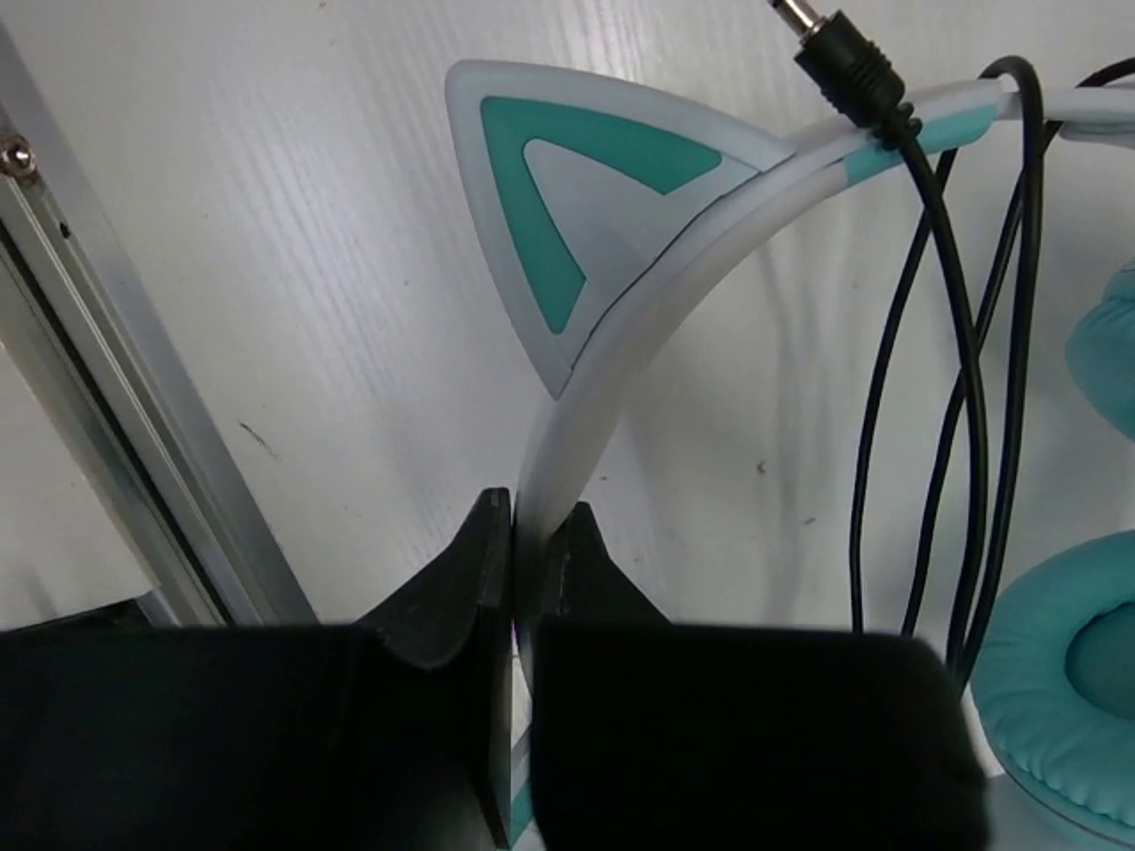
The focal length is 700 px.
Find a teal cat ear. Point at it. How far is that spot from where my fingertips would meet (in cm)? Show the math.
Where the fingertips would meet: at (538, 510), depth ≈ 14.9 cm
Teal cat ear: at (589, 169), depth ≈ 10.5 cm
Forward = object depth − fingertip depth = 10.5 − 14.9 = -4.4 cm
Right of the fingertips ≈ 0.9 cm
Down from the fingertips ≈ -5.6 cm
Distance = √(forward² + right² + down²) = √((-4.4)² + 0.9² + (-5.6)²) = 7.2 cm
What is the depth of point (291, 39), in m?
0.175
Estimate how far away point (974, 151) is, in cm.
18.2
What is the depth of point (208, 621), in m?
0.251
